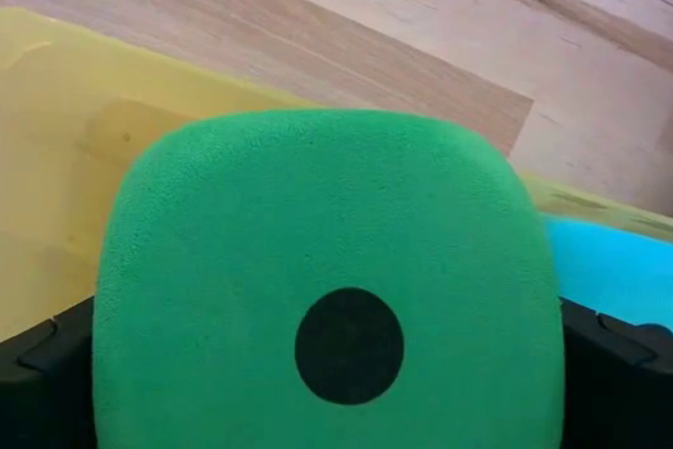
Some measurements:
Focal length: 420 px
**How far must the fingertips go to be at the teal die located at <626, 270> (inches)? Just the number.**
2.9

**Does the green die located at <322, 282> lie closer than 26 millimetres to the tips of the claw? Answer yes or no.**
no

